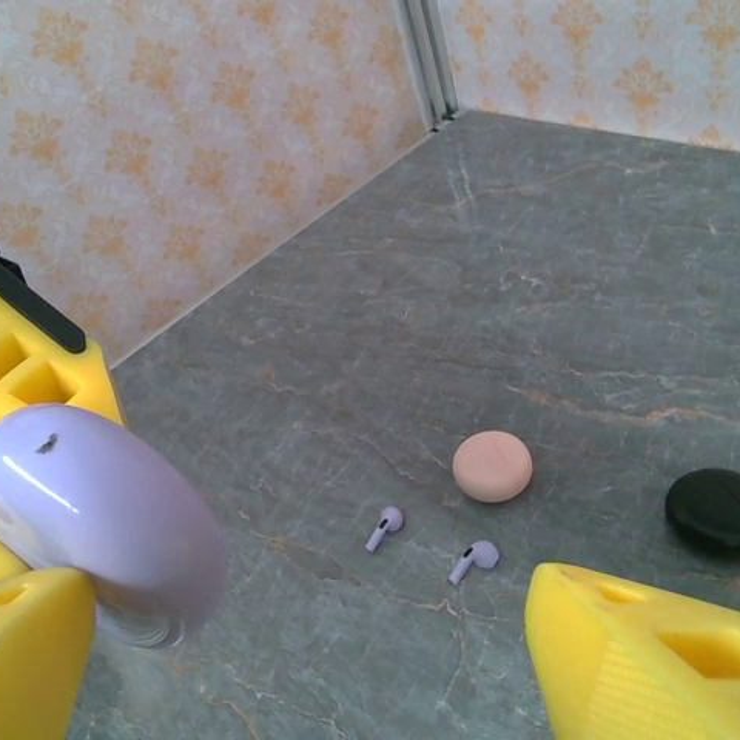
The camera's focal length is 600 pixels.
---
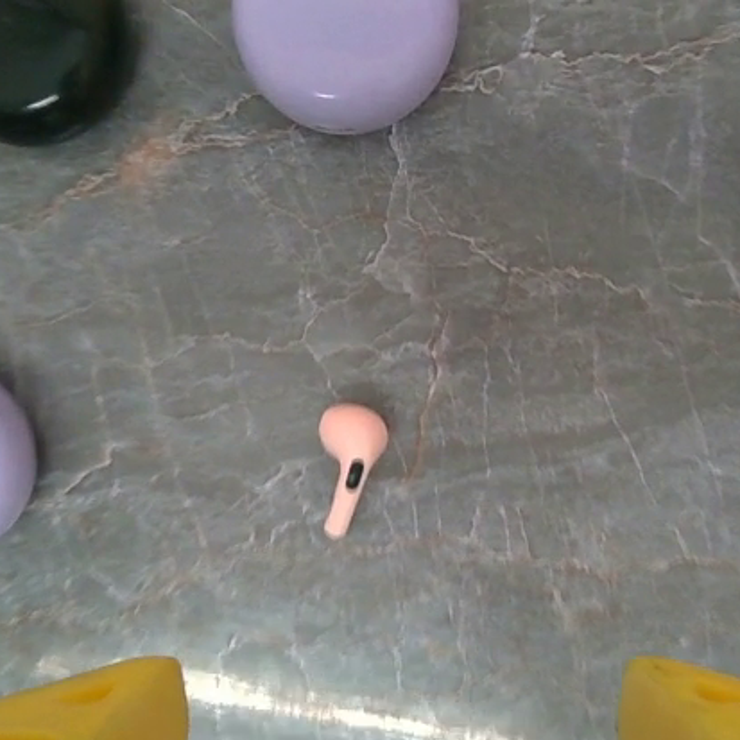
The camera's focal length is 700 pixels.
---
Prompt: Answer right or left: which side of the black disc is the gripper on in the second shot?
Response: right

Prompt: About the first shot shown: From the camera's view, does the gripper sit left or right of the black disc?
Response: left

